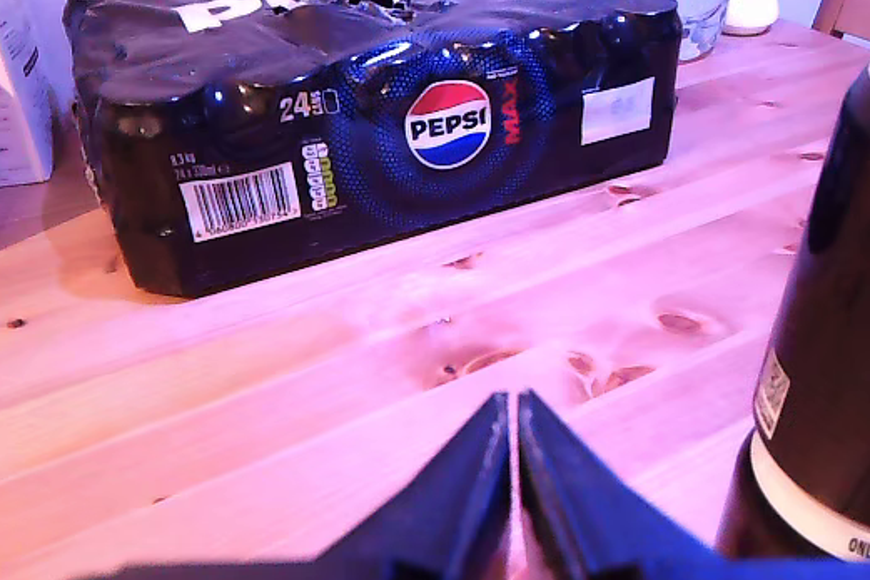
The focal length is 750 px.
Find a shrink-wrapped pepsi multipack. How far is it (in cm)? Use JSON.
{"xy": [378, 116], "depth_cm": 44.2}
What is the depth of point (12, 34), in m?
0.511
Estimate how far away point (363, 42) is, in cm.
44.8
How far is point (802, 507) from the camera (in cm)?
18.8
